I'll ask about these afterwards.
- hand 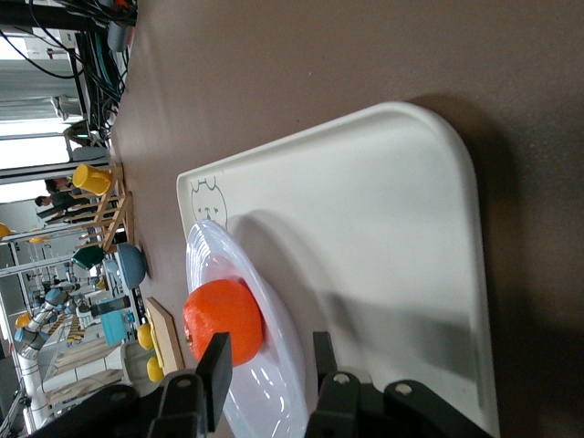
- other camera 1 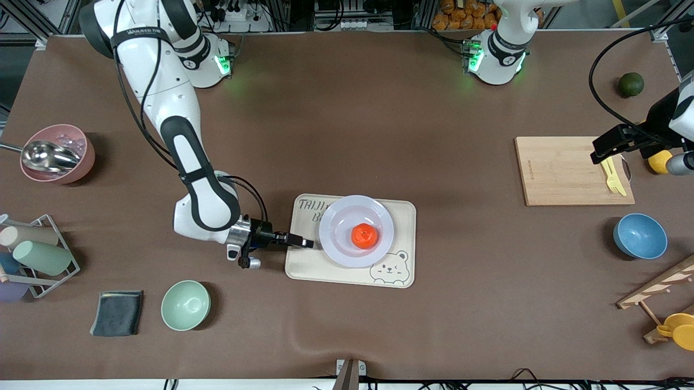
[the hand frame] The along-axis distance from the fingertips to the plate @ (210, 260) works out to 5.3 inches.
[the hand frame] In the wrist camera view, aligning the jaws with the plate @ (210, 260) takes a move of 2.3 inches to the left and 0.4 inches up.
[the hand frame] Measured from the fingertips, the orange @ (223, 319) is 3.9 inches away.
